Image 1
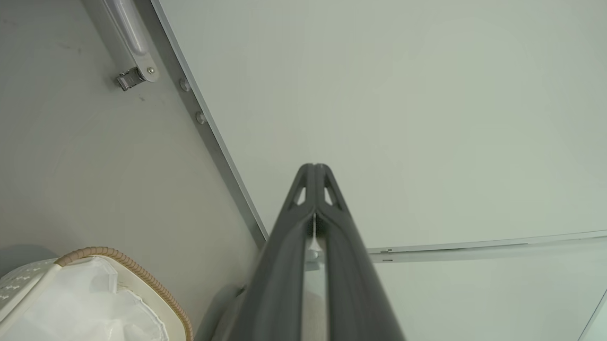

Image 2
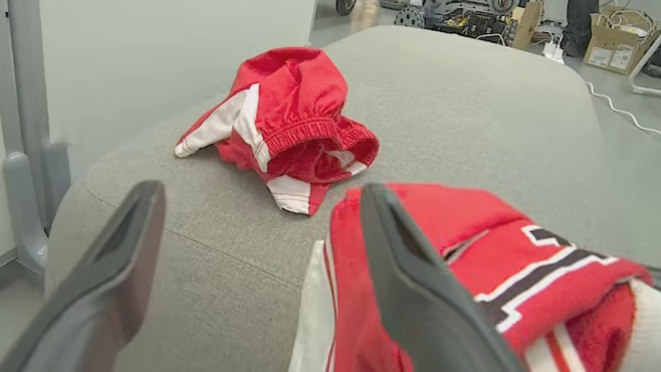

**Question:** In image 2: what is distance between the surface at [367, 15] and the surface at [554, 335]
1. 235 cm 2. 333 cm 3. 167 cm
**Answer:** 2.

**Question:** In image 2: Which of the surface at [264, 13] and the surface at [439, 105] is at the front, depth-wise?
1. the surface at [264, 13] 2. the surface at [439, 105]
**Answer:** 2.

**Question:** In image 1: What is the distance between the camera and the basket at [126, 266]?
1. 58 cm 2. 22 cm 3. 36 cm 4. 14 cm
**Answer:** 3.

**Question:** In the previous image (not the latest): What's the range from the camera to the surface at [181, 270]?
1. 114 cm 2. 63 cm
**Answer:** 2.

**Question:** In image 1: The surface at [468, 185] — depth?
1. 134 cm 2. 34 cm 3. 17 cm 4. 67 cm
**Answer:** 4.

